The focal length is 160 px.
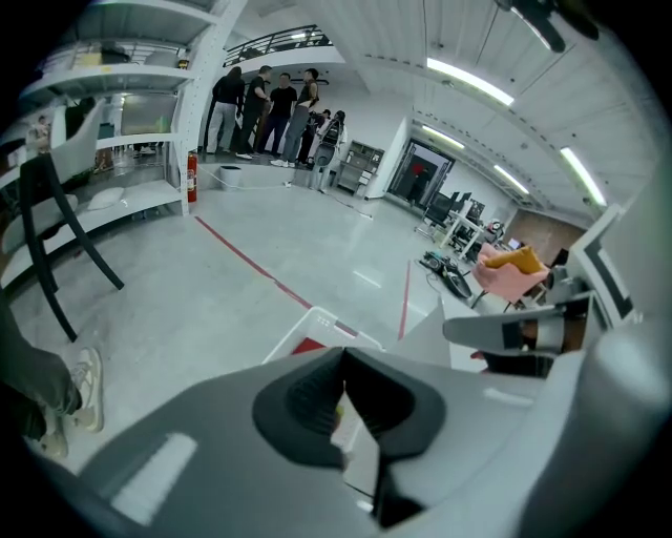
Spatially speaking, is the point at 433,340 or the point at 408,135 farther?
the point at 408,135

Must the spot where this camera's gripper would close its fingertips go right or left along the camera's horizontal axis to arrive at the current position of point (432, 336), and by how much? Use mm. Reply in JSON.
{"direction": "right", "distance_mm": 201}

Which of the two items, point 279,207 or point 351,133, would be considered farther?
point 351,133

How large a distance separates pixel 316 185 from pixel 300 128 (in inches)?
41.64

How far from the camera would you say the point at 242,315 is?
56.8 centimetres

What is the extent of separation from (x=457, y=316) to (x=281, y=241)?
1.078 meters

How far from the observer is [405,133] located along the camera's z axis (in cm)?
357.8

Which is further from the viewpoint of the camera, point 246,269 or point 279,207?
point 279,207

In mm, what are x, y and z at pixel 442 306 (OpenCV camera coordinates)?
(247, 93, 339)

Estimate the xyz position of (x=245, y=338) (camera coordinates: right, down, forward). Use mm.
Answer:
(-352, 262, 505)

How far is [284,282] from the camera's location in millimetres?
798

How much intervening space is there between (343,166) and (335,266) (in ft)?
11.427

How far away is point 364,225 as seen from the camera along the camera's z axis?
2063mm

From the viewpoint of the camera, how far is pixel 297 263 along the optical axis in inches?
37.72

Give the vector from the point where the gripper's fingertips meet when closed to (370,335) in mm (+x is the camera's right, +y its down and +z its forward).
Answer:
(135, 273, 611)

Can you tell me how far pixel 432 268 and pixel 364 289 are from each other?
1149 millimetres

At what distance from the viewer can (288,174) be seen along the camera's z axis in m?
2.338

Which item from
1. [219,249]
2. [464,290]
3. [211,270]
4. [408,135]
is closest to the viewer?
[211,270]

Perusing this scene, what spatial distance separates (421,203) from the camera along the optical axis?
16.578ft

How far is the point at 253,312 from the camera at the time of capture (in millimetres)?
600

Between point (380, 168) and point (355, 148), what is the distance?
2.587 feet

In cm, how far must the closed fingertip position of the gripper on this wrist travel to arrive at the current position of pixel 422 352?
31.3

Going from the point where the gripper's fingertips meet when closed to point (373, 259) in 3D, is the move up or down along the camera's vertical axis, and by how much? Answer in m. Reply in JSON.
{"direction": "up", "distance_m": 0.132}

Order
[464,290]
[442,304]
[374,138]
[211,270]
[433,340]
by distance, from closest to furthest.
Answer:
[433,340], [442,304], [211,270], [464,290], [374,138]

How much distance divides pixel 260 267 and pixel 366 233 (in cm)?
130.7

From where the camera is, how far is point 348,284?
971mm

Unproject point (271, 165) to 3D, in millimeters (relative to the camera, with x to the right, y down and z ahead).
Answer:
(-1012, -1505, 1978)
